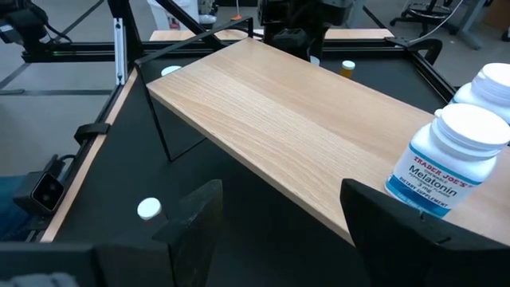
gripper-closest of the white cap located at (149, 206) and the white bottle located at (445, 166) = white bottle
